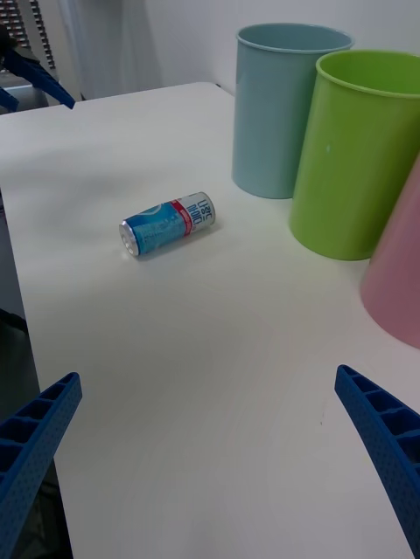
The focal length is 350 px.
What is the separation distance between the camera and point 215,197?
58.8 centimetres

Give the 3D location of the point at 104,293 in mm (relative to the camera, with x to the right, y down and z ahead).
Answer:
(-128, 15, 432)

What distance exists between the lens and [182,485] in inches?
11.37

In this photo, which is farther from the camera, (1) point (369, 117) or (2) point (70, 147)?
(2) point (70, 147)

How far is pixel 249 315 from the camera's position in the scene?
1.359 ft

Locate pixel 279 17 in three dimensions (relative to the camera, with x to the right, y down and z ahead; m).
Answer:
(0.146, -0.531, 0.678)

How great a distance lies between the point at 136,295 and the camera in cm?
43.1

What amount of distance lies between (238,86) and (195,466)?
0.494 metres

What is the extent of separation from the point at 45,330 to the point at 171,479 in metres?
0.218

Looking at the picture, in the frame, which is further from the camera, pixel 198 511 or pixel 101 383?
pixel 101 383

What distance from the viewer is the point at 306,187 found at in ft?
1.485

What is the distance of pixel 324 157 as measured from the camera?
0.406m

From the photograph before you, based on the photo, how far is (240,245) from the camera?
503mm

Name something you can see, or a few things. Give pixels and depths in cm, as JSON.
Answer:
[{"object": "white table", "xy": [219, 367], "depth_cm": 36.6}, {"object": "small blue-and-white drink can", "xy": [167, 225], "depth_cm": 46.5}, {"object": "light blue plastic bin", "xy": [278, 108], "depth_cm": 47.2}]

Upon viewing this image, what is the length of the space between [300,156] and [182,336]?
12.40 inches

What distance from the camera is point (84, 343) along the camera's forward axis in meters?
0.381

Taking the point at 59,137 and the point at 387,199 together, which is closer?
the point at 387,199

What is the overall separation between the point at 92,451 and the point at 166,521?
88mm
